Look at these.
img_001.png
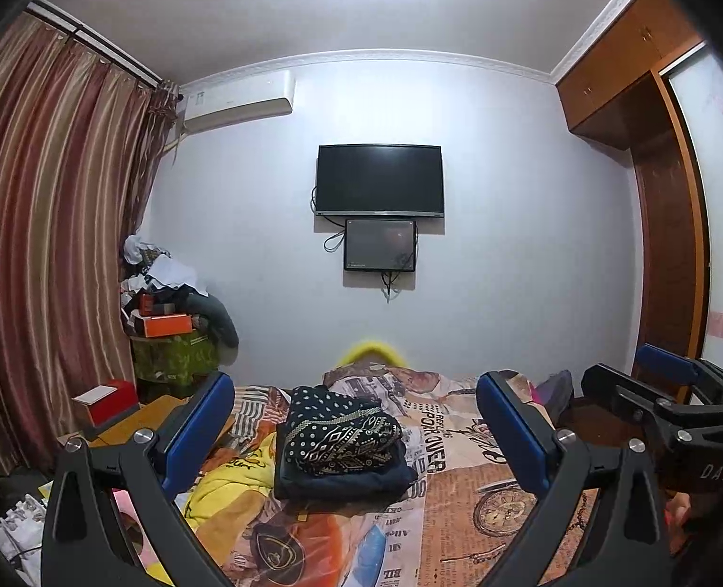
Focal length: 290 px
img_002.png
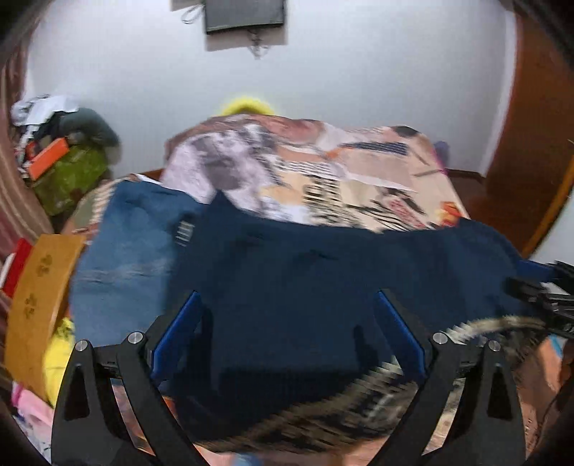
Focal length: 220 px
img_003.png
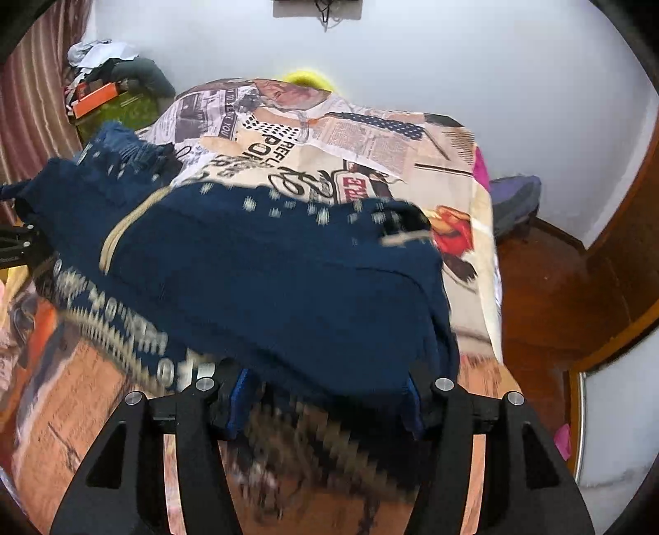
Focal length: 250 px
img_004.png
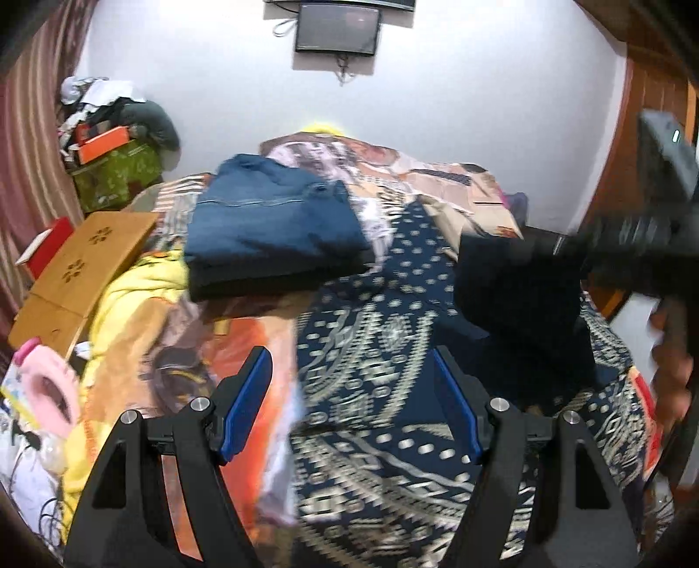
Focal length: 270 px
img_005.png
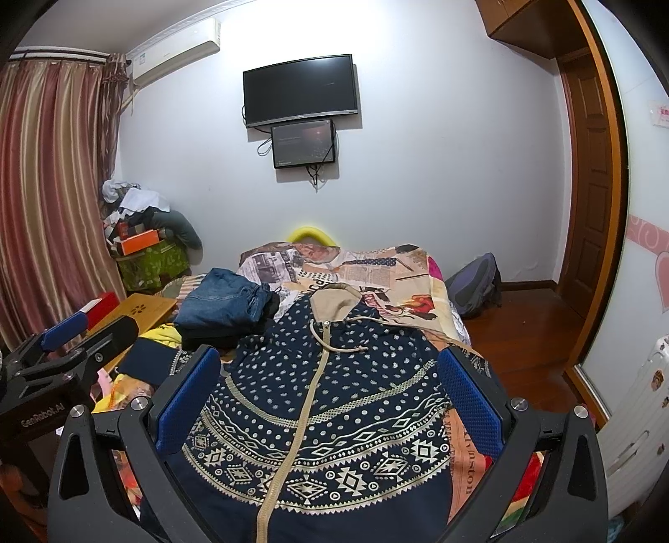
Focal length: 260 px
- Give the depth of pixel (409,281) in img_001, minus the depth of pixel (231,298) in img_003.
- 153 cm
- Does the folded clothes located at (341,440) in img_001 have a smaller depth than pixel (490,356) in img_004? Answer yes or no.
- no
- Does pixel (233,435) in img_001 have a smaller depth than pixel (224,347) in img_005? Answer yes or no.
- no
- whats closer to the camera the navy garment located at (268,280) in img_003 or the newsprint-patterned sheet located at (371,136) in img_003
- the navy garment
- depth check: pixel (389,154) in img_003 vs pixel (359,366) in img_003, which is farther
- pixel (389,154) in img_003
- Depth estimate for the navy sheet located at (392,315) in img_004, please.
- 32 cm
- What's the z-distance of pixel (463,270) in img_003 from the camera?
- 30 cm
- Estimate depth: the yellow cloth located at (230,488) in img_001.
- 42 cm
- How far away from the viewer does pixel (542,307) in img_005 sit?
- 144 cm
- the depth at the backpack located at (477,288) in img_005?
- 141 cm
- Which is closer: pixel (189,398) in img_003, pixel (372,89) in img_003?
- pixel (189,398) in img_003
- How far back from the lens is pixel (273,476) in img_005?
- 24 cm
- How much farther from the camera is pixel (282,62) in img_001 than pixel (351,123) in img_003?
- 114 cm
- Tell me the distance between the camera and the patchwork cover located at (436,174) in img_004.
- 69 cm
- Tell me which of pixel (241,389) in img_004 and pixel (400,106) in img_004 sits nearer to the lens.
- pixel (241,389) in img_004
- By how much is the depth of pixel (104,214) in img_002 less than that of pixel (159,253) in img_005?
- 128 cm
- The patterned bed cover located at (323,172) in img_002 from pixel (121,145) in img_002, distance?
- 137 cm
